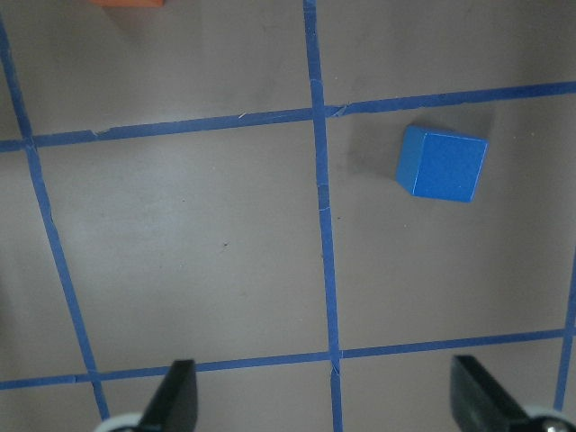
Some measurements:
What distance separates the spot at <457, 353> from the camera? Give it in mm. 424
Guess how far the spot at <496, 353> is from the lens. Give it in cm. 42.5
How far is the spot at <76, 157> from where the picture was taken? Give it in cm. 35.4
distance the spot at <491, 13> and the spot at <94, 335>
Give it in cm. 45.5
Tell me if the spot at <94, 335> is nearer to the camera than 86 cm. Yes.
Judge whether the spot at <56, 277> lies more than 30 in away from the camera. No.
